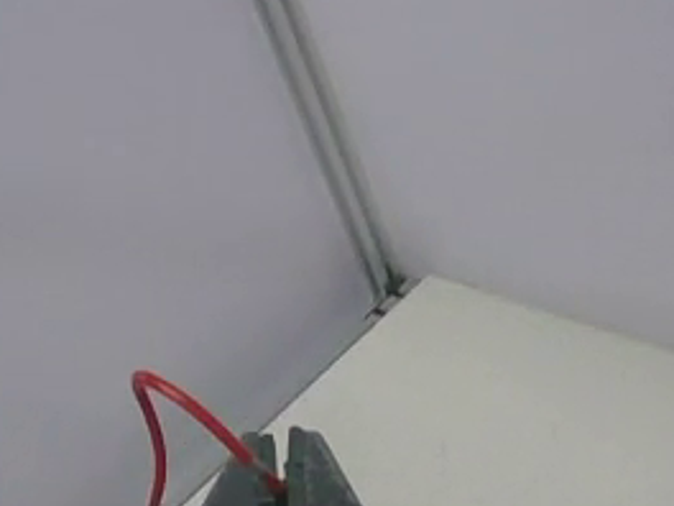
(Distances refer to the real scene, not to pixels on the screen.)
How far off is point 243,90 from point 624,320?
0.392m

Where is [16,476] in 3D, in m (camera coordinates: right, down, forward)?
(-0.281, 0.195, 0.847)

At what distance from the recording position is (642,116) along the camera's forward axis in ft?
2.307

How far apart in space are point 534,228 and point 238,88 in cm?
29.3

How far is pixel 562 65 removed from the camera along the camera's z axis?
0.727 meters

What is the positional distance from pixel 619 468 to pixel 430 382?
0.203 m

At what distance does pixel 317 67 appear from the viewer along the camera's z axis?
93.9 cm

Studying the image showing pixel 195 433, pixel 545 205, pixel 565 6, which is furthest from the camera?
pixel 195 433

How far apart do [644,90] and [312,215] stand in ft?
1.320

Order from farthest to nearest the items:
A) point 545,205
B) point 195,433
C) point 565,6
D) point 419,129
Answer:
point 195,433
point 419,129
point 545,205
point 565,6

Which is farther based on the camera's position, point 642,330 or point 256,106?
point 256,106

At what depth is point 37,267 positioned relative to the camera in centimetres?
81.8

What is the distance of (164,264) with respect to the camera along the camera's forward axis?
0.904 meters

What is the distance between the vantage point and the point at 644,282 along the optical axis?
80.5cm

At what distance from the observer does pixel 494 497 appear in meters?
0.771

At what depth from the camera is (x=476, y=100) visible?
0.817m

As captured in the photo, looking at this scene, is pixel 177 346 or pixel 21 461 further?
pixel 177 346

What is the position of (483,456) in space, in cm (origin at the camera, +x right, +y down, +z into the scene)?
(11.9, 16.6, 80.8)

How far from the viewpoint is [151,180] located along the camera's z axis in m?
0.874

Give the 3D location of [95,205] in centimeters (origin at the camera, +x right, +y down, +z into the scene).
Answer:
(-20.5, -3.9, 84.2)

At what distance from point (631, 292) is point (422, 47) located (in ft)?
0.860

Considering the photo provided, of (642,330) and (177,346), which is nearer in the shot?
(642,330)

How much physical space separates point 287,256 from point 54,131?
0.931 ft
